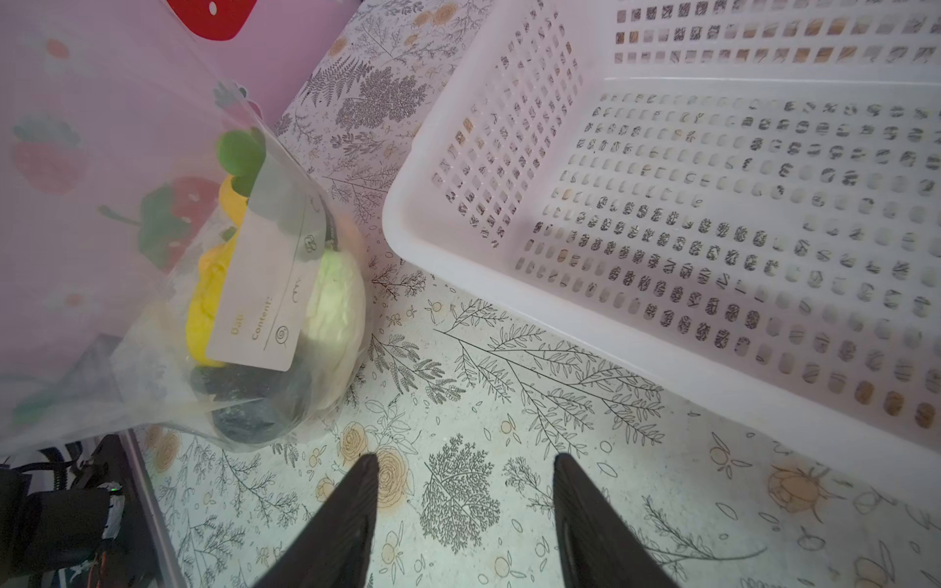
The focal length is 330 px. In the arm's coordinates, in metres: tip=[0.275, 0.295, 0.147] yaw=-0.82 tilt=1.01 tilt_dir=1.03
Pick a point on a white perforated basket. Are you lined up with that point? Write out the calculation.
White perforated basket: pixel (668, 176)
Where the gripper would land if lowered straight down: (550, 472)
Gap right in the image ≈ 0.109 m
Gap up in the image ≈ 0.177 m
Image right, in the arm's axes = (cos(yaw), sin(yaw)) = (cos(-0.82), sin(-0.82)) = (0.682, -0.731)
Image up, in the arm's axes = (-sin(yaw), cos(yaw)) = (0.731, 0.682)
Move = gap right × image right + gap up × image up = 0.109 × (0.682, -0.731) + 0.177 × (0.731, 0.682) = (0.204, 0.041) m
Target = tip + move = (0.275, 0.295) + (0.204, 0.041) = (0.479, 0.336) m
Length of the move = √(0.204² + 0.041²) = 0.208 m
Lined up (within 0.02 m)? 0.208 ≥ 0.02, so no
